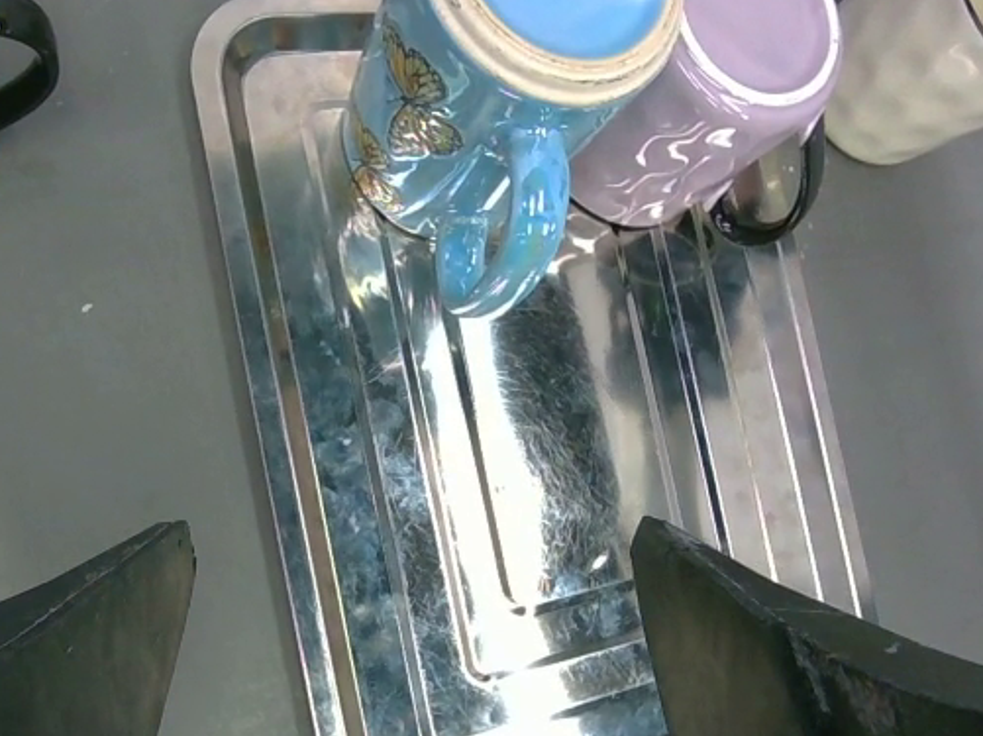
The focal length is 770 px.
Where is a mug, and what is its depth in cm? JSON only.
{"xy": [493, 73], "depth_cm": 20.9}
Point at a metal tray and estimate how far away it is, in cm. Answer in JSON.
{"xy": [465, 470], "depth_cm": 31.3}
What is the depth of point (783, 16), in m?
0.27
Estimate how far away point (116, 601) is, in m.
0.11
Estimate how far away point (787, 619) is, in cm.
9.3
